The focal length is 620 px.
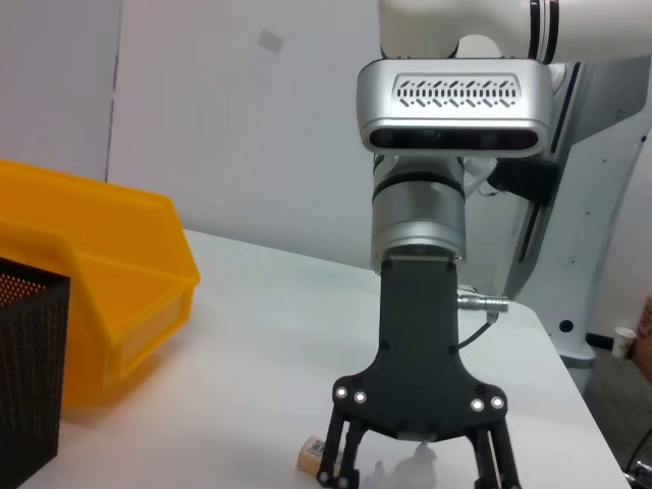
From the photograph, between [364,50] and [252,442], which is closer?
[252,442]

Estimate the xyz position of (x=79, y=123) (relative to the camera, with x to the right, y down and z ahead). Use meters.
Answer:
(-0.297, -0.154, 0.777)

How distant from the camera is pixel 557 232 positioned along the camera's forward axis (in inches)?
81.59

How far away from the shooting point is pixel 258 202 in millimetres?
866

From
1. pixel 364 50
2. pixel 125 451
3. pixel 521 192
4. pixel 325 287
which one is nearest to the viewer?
pixel 125 451

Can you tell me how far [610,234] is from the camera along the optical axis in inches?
80.91

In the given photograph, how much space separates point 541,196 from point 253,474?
1.86 meters

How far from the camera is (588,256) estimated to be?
2081 millimetres

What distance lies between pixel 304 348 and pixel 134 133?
455 millimetres

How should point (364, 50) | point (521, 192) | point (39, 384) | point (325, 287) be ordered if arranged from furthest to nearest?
1. point (521, 192)
2. point (364, 50)
3. point (325, 287)
4. point (39, 384)

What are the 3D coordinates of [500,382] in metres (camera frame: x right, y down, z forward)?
(0.166, 0.124, 0.570)

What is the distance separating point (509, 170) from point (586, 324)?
1.975 ft

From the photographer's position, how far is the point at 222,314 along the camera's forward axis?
60.0cm

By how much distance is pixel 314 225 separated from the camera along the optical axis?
0.87 meters

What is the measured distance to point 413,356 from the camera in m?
0.31

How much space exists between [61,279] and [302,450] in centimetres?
17.7

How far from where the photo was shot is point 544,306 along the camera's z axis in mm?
2136

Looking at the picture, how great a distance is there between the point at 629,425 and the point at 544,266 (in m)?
0.74

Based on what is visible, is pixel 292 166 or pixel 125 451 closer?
pixel 125 451

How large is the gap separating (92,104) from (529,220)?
1620 millimetres

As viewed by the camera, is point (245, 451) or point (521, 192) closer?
point (245, 451)

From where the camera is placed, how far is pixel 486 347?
642mm

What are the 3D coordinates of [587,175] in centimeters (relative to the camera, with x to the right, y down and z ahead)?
(86.1, -23.1, 201.1)
